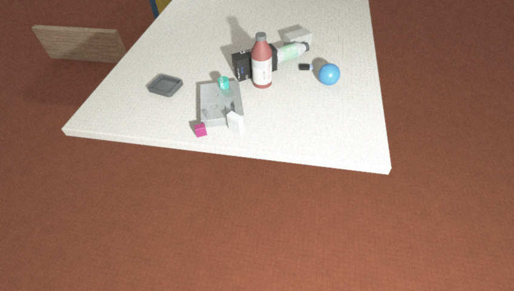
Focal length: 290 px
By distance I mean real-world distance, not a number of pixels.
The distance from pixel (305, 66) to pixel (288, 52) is 7.5 centimetres.
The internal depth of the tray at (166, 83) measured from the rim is 0.8 centimetres.
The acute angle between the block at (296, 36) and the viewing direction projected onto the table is 66°.
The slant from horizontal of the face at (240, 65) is 90°.
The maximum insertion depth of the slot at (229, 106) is 2.6 centimetres.
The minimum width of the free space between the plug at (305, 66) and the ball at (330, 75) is 5.3 centimetres.
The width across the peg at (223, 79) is 3.2 centimetres.
